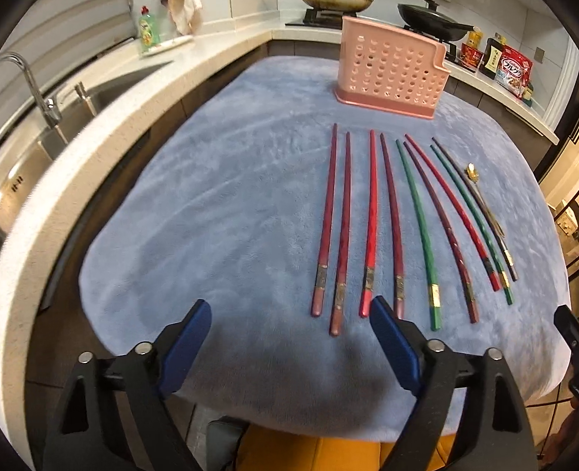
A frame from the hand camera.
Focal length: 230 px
Question: Okay, the blue-grey cloth at (220, 217) versus the gold spoon at (475, 180): which one's closer to the camera?
Answer: The blue-grey cloth.

Question: what depth is the pink perforated utensil holder at (390, 82) at
Answer: Roughly 27.1 cm.

Question: i need the depth for point (484, 212)
Answer: Roughly 21.3 cm.

Question: how far apart the blue-grey cloth at (220, 217) and the pink perforated utensil holder at (390, 82)
Answer: Roughly 31.6 cm.

Question: What's the length of the vector from point (285, 409) to the gold spoon at (475, 180)?
Answer: Roughly 35.5 cm.

